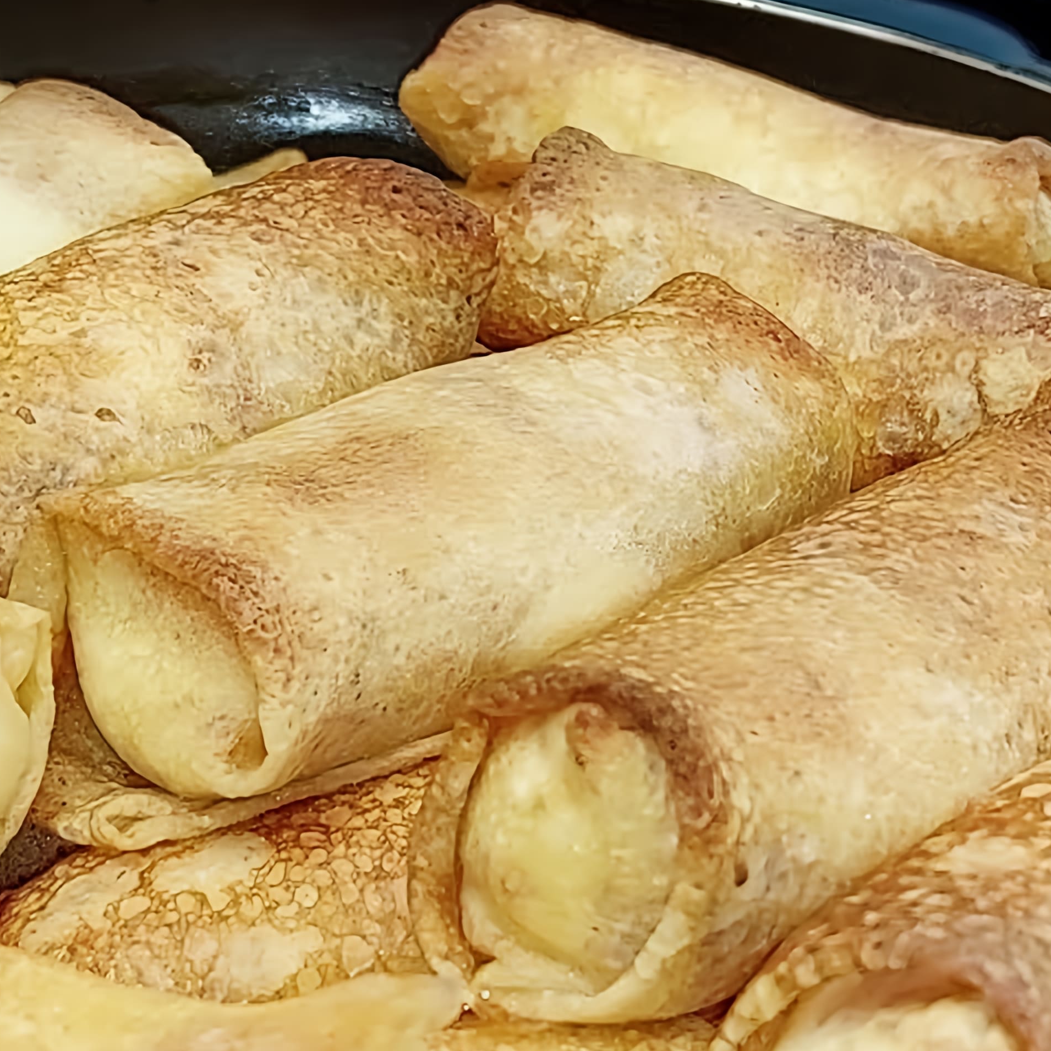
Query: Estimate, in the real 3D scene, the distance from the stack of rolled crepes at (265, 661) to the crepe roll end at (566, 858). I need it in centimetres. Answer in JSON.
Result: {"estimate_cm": 4.1}
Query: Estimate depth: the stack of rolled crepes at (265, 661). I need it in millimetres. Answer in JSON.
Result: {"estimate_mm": 344}
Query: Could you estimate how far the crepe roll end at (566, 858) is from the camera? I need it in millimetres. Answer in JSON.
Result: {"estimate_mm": 328}
